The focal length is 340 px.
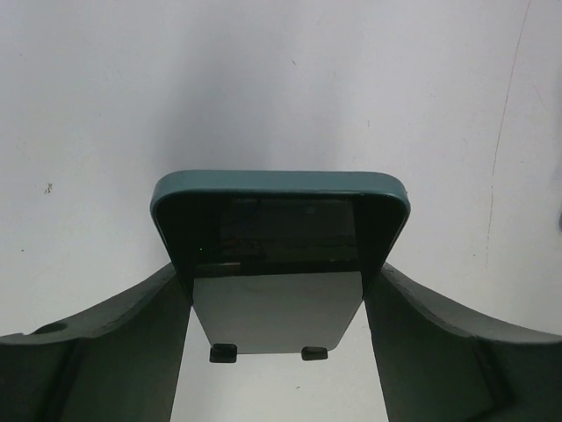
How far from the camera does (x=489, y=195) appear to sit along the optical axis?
10.79 inches

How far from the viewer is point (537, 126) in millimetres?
273

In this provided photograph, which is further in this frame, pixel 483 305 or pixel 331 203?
pixel 483 305

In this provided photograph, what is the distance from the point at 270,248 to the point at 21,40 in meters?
0.26

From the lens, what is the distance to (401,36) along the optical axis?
10.22 inches

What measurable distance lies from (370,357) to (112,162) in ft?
0.81

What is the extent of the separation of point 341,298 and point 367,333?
0.507ft

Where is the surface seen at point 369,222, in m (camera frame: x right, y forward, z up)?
(0.024, 0.096, -0.003)

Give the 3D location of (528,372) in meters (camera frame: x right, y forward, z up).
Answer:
(0.038, 0.052, -0.024)

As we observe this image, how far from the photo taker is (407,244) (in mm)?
271

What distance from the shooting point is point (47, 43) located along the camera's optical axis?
239 mm

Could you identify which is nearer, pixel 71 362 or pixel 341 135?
pixel 71 362

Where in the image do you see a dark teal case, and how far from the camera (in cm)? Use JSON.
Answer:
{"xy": [279, 221], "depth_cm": 9.4}

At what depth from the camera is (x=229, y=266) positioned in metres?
0.11

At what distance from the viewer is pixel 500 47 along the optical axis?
0.27 meters

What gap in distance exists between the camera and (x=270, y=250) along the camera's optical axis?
0.349 ft

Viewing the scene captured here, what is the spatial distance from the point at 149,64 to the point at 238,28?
7.0 centimetres
